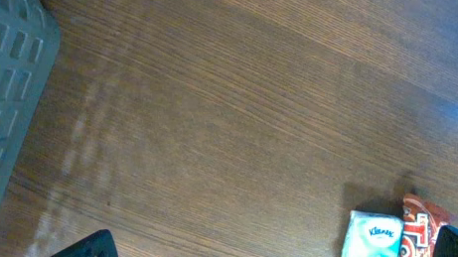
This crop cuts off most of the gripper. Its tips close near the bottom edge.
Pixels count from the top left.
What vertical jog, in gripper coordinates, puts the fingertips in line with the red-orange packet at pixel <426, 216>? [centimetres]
down by 15.4 cm
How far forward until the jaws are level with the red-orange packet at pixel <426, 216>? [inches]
roughly 7.6 in
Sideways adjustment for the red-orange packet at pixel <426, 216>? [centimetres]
right by 15.5 cm
